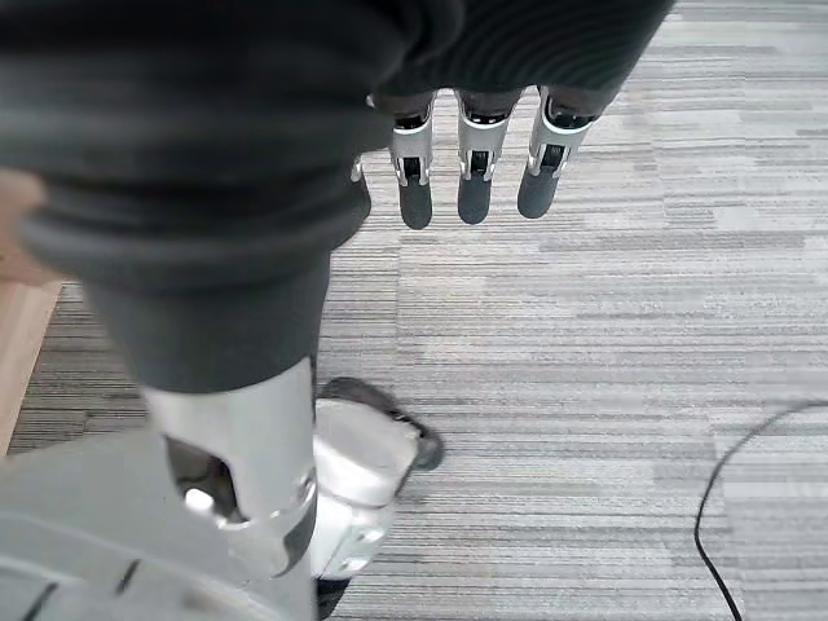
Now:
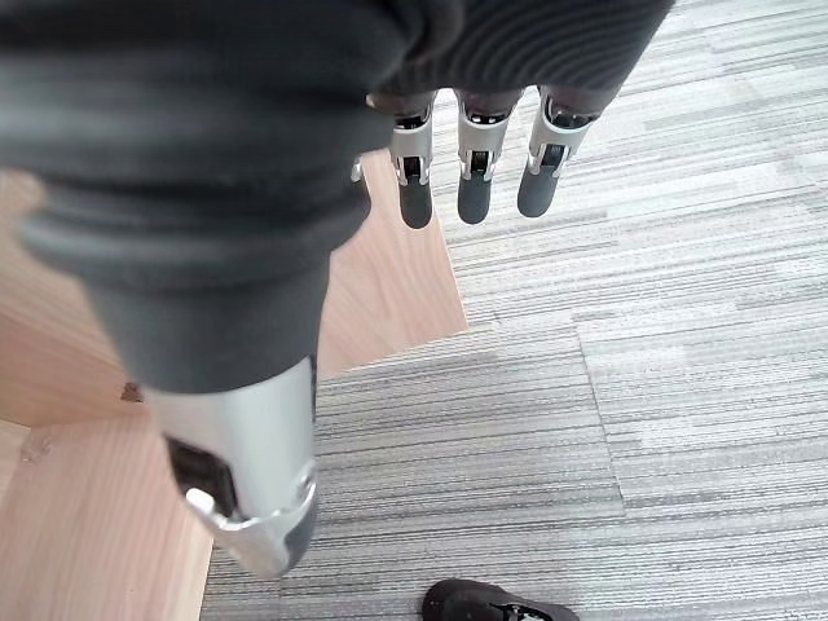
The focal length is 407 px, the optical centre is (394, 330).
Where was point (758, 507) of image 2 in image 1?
[499, 412]
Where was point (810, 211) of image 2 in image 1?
[634, 168]
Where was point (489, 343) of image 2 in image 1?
hidden
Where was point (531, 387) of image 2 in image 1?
[347, 298]
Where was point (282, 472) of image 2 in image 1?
on the gripper
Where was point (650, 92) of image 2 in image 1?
hidden
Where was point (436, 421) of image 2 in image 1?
hidden
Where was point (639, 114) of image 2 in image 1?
hidden
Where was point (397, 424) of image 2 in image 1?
hidden
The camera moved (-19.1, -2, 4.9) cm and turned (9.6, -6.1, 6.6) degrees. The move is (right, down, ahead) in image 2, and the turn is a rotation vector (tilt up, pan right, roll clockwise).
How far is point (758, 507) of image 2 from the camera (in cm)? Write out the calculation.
Same point in image 1: (499, 412)
Lens distortion: small
Without the rotation = (499, 412) rotated by (-9.6, 6.1, -6.6) degrees = (567, 474)
Disparity in x = 567 - 758 = -191 px
Pixels from centre = 567 - 394 = 173 px
Depth = (focal length × move right - pixels from centre × move ahead) / disparity = (407 × (-19.1) - 173 × 4.9) / (-191) = (-7773.7 - 847.7) / (-191) = -8621.4 / (-191) = 45.1 cm
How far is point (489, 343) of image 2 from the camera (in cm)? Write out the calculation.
Same point in image 1: hidden, so can't triangulate
Estimated depth ≈ 60.1 cm
